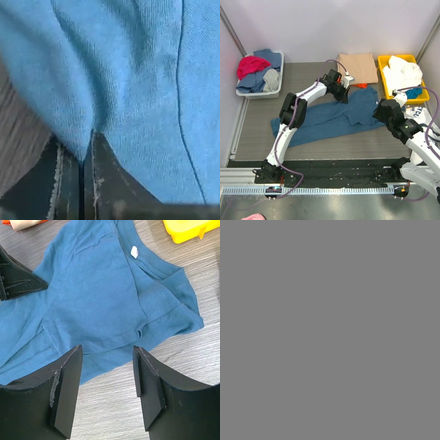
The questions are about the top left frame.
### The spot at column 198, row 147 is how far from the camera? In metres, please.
Approximately 0.164m.

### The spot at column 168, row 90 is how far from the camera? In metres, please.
Approximately 0.152m.

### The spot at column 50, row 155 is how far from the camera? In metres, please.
Approximately 0.111m.

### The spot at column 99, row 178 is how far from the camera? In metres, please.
Approximately 0.096m.

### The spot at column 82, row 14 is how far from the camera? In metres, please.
Approximately 0.137m.

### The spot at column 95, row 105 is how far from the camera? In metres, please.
Approximately 0.141m.

